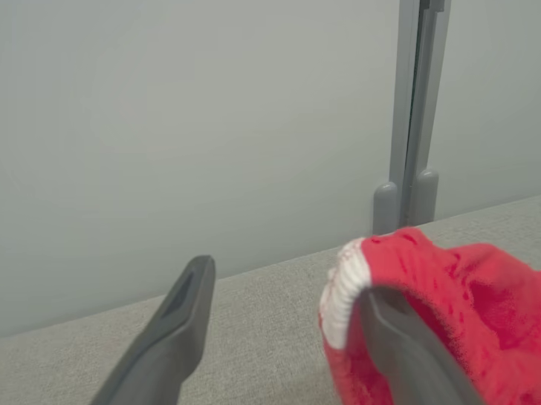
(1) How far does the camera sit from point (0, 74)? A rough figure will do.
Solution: about 38 cm
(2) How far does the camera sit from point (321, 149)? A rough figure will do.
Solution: about 51 cm
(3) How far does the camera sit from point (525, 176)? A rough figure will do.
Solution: about 63 cm
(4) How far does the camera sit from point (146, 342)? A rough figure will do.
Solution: about 7 cm
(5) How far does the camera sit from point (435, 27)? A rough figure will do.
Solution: about 48 cm
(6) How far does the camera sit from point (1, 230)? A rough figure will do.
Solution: about 45 cm
